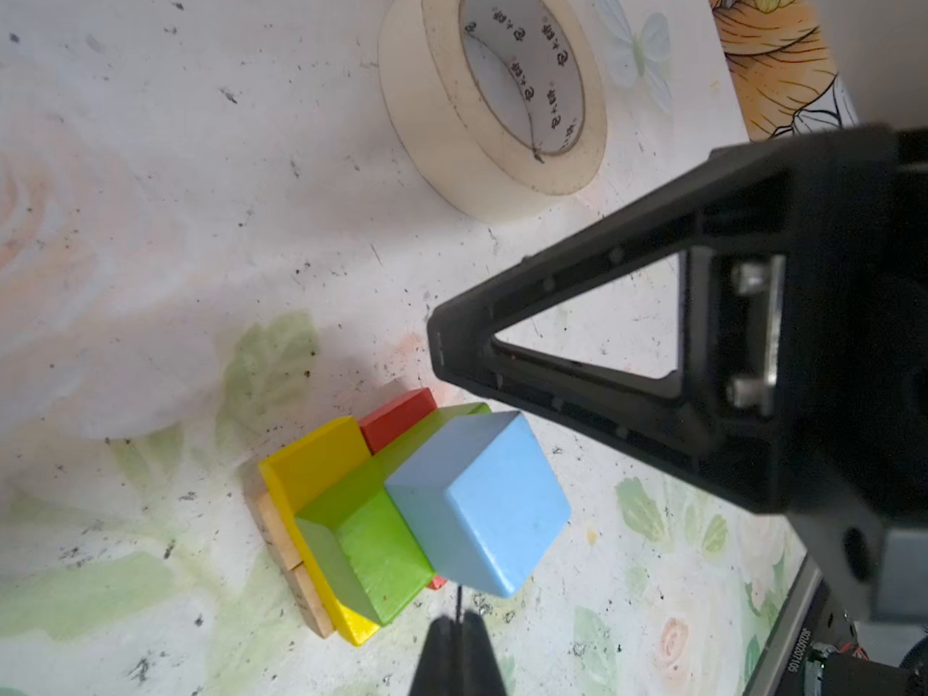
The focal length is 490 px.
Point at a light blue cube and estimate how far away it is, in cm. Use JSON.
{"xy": [478, 495], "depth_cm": 11.0}
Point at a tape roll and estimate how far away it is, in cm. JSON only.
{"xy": [483, 119], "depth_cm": 20.4}
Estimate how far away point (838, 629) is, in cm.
39.4
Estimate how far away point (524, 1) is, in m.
0.240
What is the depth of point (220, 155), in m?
0.174
